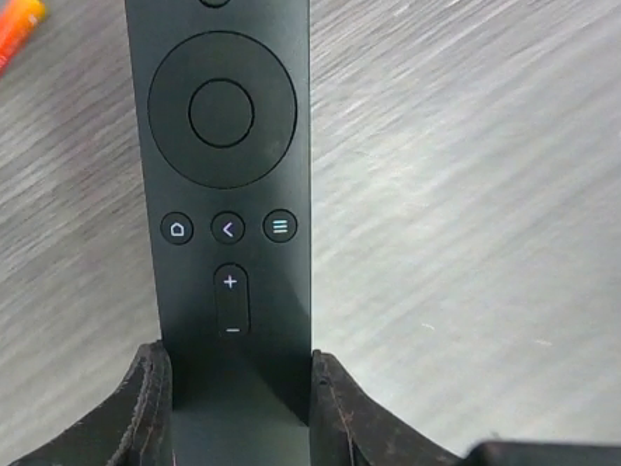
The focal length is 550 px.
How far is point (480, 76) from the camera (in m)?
0.204
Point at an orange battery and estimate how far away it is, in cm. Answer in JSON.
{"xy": [23, 14], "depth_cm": 17.0}
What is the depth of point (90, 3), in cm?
18.0
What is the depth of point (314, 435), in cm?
12.3
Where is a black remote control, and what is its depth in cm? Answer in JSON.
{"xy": [219, 32], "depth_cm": 10.8}
